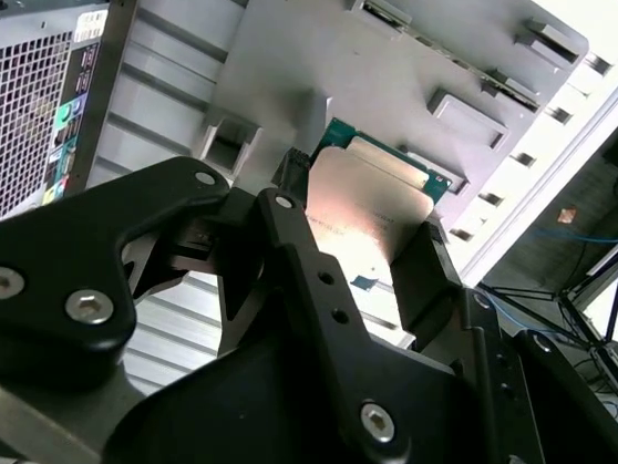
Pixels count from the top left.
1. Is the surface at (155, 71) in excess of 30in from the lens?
No.
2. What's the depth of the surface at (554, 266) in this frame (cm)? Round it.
141cm.
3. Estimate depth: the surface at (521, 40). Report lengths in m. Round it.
0.29m.
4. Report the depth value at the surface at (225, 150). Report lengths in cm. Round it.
32cm.
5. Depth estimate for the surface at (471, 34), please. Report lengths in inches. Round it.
11in.
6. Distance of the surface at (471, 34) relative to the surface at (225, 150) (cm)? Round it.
19cm.
